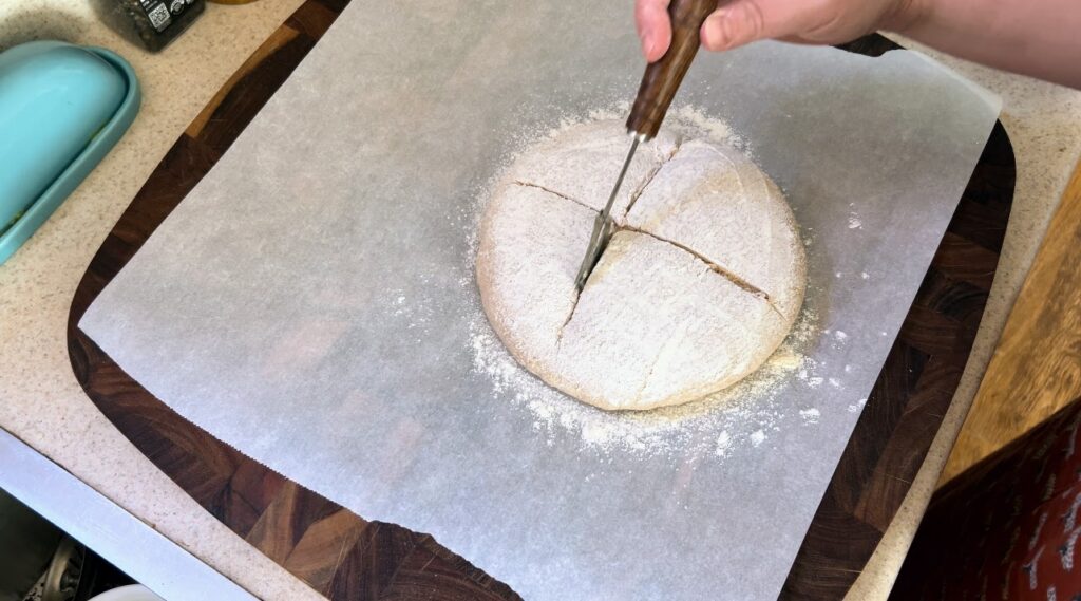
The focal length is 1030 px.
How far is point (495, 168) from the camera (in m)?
0.63
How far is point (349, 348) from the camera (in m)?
0.58
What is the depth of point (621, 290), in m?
0.57
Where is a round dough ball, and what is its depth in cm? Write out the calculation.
Location: (651, 270)
Edge pixels: (480, 250), (804, 283)
Size in pixels = √((804 - 480)² + (283 - 250)²) = 326 px
Physical size ≈ 18.3 cm
Depth = focal length × physical size / size in pixels = 1030 × 18.3 / 326 = 57.8 cm
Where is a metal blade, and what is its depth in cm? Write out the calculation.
Location: (603, 226)
Edge pixels: (579, 290), (637, 135)
Size in pixels = √((637 - 579)² + (290 - 135)²) = 165 px
Physical size ≈ 9.2 cm
Depth = focal length × physical size / size in pixels = 1030 × 9.2 / 165 = 57.4 cm
